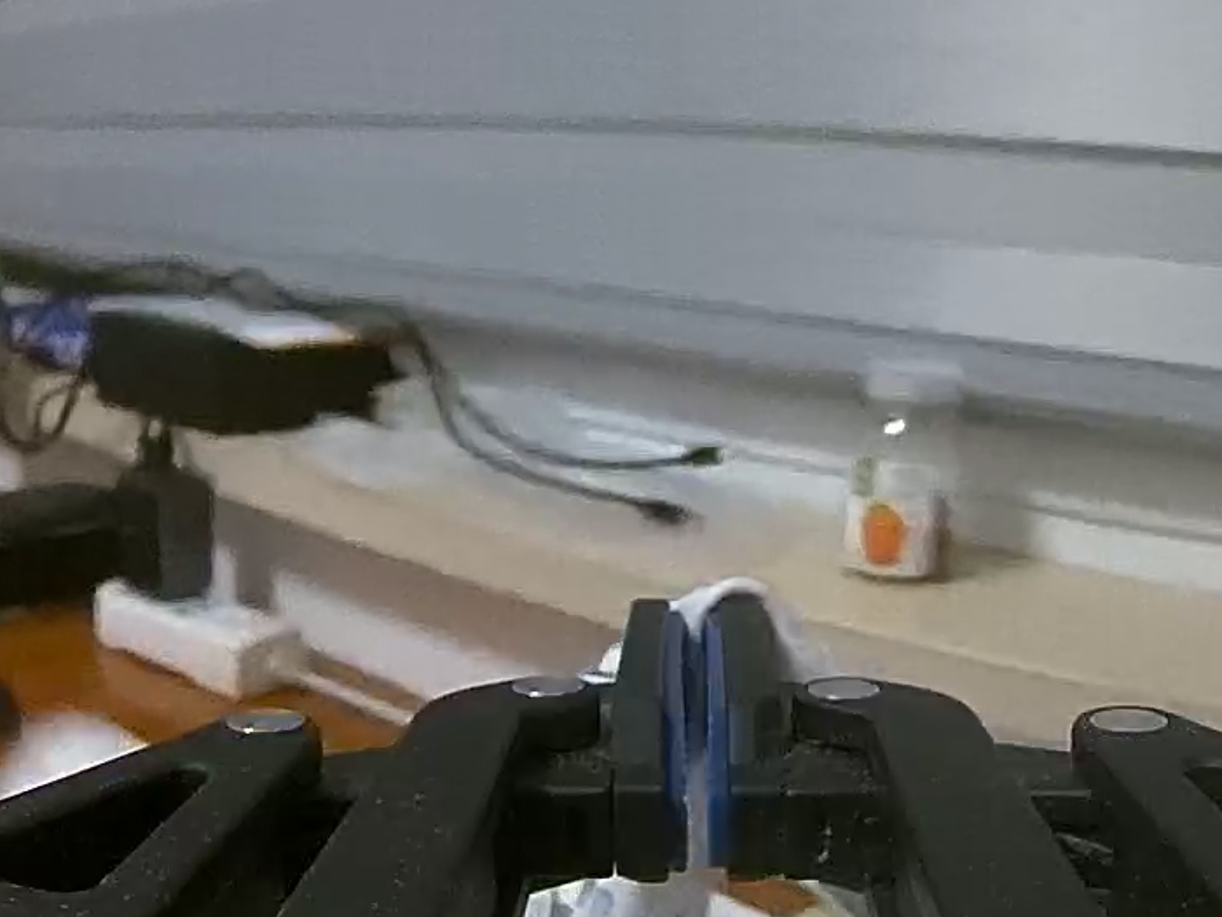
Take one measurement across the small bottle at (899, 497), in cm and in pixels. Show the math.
Actual span: about 8.7 cm
Edges: (890, 579), (916, 362)
Span in pixels = sqrt((916 - 890)^2 + (579 - 362)^2) = 219 px
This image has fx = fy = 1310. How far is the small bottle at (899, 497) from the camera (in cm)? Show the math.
Depth = focal length * actual span / span in pixels = 1310 * 8.7 / 219 = 52.0 cm
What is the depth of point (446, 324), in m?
0.71
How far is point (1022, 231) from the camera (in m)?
0.53
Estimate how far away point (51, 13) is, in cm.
95.4
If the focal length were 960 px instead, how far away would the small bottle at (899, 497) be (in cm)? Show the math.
Depth = focal length * actual span / span in pixels = 960 * 8.7 / 219 = 38.1 cm
